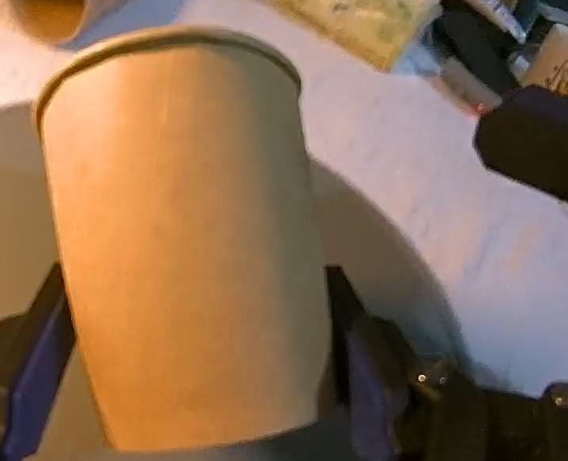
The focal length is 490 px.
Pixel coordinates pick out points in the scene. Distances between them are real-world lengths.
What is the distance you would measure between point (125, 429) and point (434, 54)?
42.1cm

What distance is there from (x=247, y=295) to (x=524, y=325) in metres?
0.236

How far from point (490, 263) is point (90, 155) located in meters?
0.259

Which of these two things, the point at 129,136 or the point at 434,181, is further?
the point at 434,181

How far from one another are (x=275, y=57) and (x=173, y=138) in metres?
0.034

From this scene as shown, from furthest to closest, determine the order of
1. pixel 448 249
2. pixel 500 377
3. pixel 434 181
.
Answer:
1. pixel 434 181
2. pixel 448 249
3. pixel 500 377

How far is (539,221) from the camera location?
332 millimetres

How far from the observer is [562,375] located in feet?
0.819

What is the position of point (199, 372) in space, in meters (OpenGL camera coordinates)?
(-0.014, -0.025, -0.081)

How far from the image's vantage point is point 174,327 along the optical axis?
82mm

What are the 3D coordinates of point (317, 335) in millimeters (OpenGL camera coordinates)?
(7, -21, -96)

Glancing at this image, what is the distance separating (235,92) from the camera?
3.68 inches

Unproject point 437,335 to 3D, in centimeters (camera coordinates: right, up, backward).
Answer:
(7.7, -5.4, -23.0)

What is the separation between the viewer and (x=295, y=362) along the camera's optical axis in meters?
0.089

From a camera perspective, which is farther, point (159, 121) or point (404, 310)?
point (404, 310)

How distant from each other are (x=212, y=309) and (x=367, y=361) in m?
0.031

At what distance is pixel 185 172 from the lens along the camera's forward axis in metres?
0.086

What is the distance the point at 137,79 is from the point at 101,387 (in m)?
0.061

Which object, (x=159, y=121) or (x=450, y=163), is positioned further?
(x=450, y=163)

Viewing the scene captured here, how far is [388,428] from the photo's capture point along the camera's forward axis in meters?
0.074

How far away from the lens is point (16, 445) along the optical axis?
0.210 ft

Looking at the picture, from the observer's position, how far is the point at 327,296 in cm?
10.7

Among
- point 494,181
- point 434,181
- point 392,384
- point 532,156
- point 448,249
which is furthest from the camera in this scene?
point 494,181
